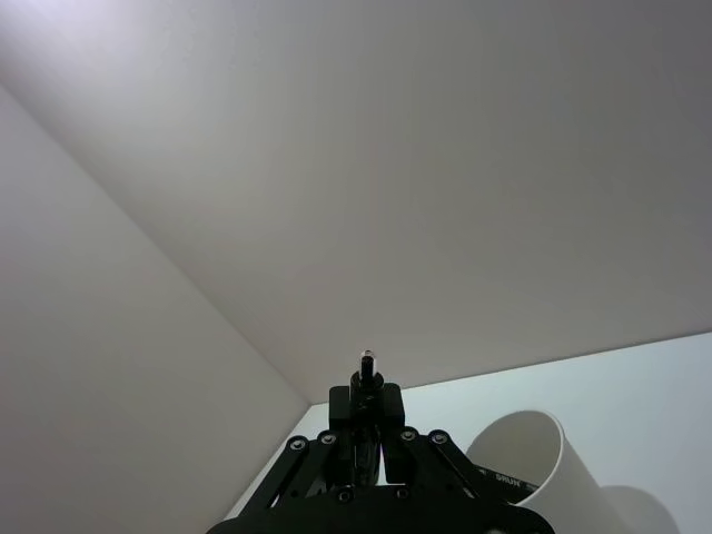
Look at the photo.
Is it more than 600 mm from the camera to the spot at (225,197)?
yes
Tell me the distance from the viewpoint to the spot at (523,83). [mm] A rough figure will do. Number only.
438
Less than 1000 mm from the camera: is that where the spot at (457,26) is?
yes
